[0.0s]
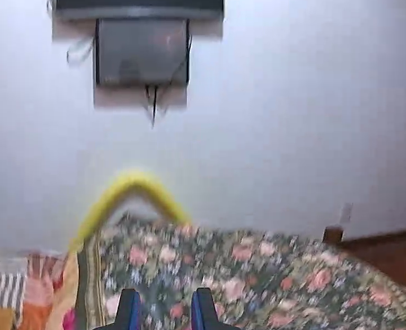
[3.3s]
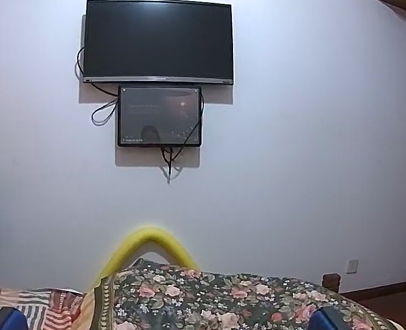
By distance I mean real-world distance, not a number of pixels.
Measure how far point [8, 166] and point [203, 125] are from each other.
Around 3.3 feet.
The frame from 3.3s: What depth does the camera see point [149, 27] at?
Around 5.1 feet.
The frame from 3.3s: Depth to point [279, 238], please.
Around 6.0 feet.
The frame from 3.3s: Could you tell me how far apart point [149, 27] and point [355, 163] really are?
Around 4.5 feet.
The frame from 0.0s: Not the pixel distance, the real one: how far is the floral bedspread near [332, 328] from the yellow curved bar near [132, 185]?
Around 3.8 feet.
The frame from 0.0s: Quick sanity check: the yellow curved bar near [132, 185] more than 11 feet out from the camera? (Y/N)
N.
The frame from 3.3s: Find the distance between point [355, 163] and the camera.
Around 6.3 feet.
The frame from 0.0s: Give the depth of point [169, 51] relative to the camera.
Around 4.6 feet.
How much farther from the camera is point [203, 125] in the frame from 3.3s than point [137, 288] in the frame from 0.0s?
3.3 feet.
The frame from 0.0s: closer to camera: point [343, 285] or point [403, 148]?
Point [343, 285].
